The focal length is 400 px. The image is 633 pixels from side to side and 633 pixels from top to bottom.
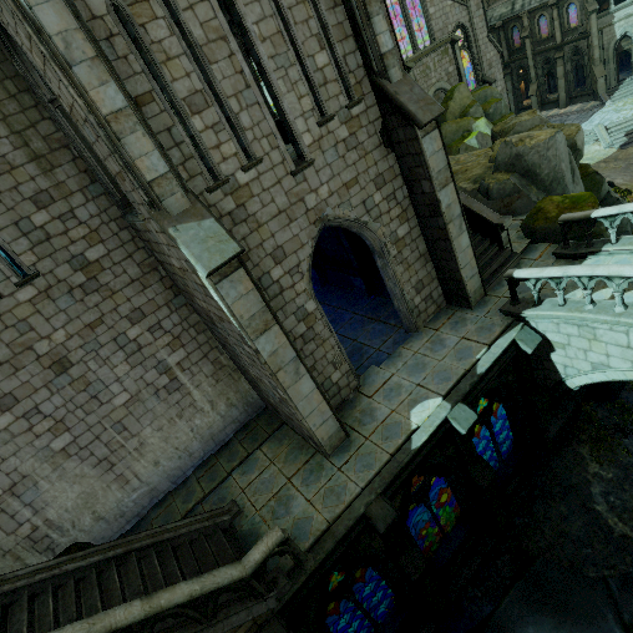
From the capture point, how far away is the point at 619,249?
37.2 feet

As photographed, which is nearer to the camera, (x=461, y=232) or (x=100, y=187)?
(x=100, y=187)

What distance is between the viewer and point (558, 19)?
34.1 m

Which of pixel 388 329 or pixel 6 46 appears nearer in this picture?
pixel 6 46

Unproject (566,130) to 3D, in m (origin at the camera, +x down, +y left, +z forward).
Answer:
(-9.13, -12.25, 19.13)

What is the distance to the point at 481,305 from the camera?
12969mm

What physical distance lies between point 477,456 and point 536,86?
136 feet

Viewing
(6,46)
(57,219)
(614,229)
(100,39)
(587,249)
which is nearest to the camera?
(100,39)

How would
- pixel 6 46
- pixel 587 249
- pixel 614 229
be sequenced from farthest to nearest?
pixel 587 249
pixel 614 229
pixel 6 46

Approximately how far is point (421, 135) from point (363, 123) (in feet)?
5.14

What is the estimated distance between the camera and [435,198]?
11147 mm

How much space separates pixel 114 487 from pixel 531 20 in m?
47.7

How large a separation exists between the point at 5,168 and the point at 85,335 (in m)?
4.35

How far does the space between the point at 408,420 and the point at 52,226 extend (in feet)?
33.9

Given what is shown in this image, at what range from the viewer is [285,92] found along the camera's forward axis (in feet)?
29.9

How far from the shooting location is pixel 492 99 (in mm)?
31567

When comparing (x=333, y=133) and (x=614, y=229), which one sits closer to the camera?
(x=333, y=133)

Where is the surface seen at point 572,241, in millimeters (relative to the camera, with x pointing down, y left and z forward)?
(-2501, -8486, 13003)

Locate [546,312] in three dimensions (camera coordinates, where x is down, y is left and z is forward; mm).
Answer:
(-124, -6267, 10749)

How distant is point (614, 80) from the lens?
34719 millimetres

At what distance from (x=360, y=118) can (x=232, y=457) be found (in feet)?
34.1

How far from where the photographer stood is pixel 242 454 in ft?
40.2

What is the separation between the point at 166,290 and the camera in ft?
38.3
